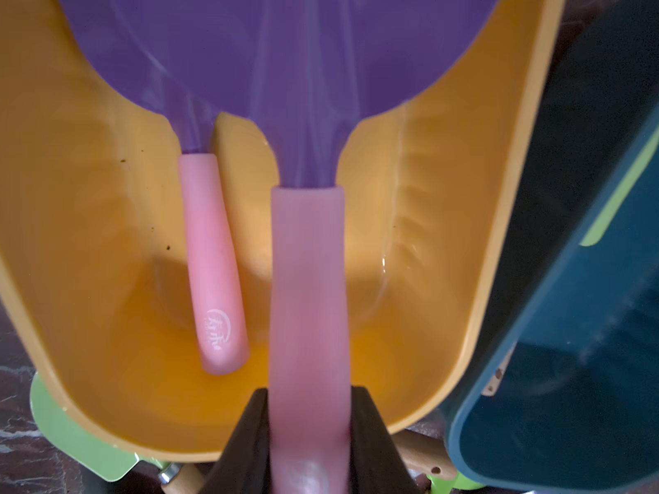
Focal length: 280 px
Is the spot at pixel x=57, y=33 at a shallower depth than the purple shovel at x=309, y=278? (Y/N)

N

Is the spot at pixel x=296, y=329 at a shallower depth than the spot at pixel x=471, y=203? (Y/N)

Y

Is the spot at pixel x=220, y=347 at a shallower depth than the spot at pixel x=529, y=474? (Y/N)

Y

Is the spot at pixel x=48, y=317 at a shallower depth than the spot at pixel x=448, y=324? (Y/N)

Y

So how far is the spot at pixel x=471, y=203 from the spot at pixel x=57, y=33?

6.4 inches

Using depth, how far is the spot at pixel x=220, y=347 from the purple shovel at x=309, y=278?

3.9 inches

